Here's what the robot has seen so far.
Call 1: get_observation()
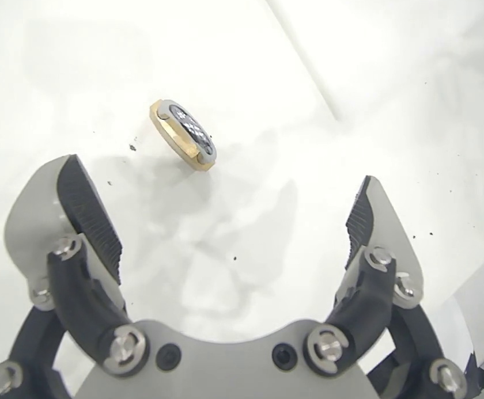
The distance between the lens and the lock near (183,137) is 15 centimetres.
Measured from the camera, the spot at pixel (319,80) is 20 centimetres away.
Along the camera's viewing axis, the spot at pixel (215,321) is 20 centimetres out.
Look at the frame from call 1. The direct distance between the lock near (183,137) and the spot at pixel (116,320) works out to 10 centimetres.
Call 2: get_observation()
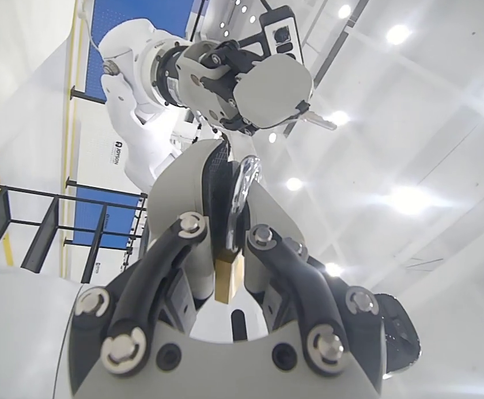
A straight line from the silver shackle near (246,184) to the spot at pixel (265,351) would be 7 centimetres long.
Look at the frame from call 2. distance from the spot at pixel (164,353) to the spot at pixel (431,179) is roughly 476 centimetres
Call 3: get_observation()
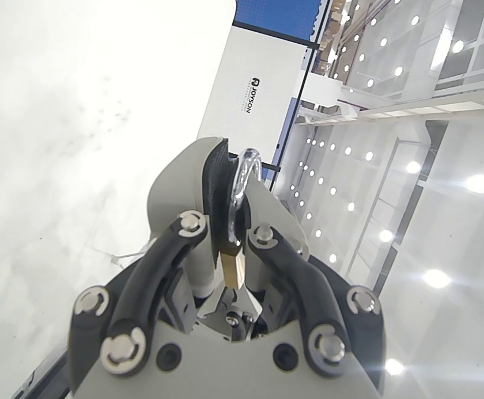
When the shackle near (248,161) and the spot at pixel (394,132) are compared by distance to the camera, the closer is the shackle near (248,161).
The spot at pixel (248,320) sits 23 centimetres from the camera.
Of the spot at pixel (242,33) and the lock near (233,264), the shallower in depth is the lock near (233,264).
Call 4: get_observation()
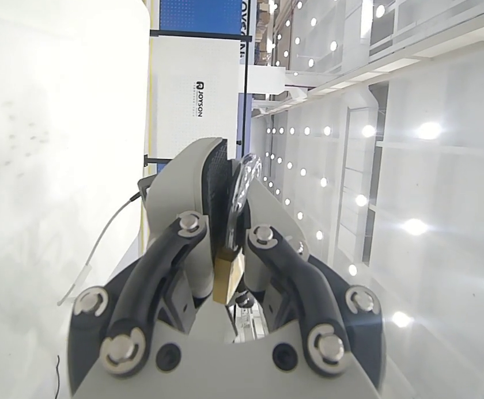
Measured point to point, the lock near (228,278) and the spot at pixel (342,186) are 594 centimetres apart.
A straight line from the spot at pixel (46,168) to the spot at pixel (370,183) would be 553 centimetres long.
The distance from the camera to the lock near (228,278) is 12 centimetres.
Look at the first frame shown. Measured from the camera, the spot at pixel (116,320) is 7 centimetres away.
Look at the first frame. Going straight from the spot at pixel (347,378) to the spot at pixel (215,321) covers 15 centimetres.
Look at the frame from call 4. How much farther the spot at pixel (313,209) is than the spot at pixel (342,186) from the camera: 86 centimetres.
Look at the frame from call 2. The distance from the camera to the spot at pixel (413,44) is 377 centimetres.
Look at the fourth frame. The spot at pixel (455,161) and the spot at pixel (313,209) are 309 centimetres apart.
